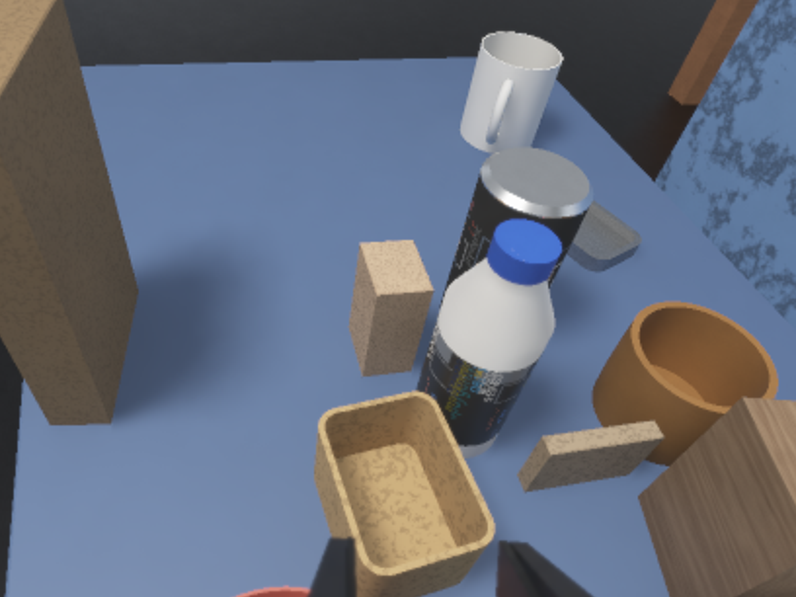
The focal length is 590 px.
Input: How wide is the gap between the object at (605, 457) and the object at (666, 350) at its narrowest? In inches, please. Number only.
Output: 0.3
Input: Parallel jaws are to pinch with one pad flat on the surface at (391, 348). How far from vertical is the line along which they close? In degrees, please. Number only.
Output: 90
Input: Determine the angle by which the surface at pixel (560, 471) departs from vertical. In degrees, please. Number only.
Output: 0
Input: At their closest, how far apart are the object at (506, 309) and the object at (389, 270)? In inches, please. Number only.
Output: 0.6
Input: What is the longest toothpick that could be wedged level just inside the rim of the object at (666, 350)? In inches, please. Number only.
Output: 3.0
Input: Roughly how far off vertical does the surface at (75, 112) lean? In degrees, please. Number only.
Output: 0
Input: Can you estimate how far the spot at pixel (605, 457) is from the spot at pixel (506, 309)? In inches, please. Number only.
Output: 4.8
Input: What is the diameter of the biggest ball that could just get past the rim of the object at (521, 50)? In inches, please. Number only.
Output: 2.8
